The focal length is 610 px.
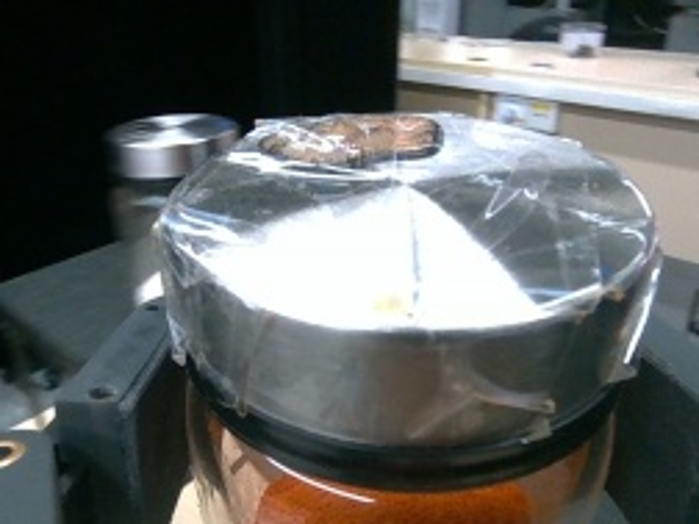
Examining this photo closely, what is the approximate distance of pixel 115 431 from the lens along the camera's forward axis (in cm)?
7.3

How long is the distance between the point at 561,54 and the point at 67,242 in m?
1.477

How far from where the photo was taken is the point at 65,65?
1.082 m

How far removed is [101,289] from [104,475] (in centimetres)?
30.4

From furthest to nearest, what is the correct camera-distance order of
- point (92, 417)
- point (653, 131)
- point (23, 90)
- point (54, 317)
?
point (653, 131)
point (23, 90)
point (54, 317)
point (92, 417)

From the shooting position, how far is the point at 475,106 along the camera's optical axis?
1674 mm

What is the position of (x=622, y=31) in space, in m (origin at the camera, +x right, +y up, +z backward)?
(1.263, 1.064, -2.877)

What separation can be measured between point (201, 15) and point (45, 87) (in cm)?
38.3

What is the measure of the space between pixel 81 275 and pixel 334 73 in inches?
42.36

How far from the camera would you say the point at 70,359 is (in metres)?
0.293

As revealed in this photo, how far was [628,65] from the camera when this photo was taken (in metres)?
1.669

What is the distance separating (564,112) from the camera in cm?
156.5

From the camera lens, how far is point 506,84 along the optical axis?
159.5cm

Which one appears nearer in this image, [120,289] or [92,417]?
[92,417]

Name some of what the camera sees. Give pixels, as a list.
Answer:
- film-wrapped steel lid (406, 370)

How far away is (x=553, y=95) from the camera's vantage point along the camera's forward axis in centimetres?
153.9

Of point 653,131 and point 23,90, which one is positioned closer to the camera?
point 23,90

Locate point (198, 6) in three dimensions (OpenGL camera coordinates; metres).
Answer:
(-0.319, 0.536, -1.280)
